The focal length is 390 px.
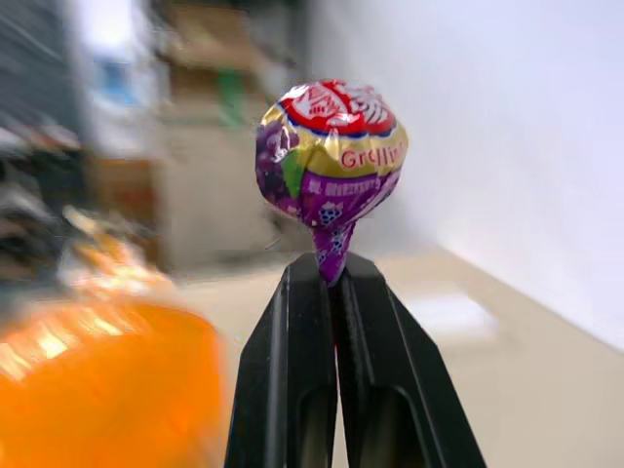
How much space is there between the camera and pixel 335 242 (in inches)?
3.23

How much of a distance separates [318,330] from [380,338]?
1.1cm

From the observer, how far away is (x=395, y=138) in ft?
0.256

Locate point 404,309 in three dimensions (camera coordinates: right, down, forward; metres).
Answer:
(0.018, 0.014, 0.072)

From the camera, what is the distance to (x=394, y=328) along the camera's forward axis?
0.221ft

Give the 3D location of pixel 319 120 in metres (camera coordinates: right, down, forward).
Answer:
(0.003, -0.022, 0.076)

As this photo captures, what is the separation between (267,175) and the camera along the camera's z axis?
3.15 inches

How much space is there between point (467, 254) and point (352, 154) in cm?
79.4

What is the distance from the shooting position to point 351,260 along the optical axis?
0.086 m

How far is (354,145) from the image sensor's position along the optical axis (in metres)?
0.074

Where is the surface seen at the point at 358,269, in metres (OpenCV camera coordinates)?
(0.011, 0.008, 0.083)

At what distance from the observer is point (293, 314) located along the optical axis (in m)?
0.070

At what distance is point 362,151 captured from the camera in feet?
0.242

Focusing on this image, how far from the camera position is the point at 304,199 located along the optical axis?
7.6 cm
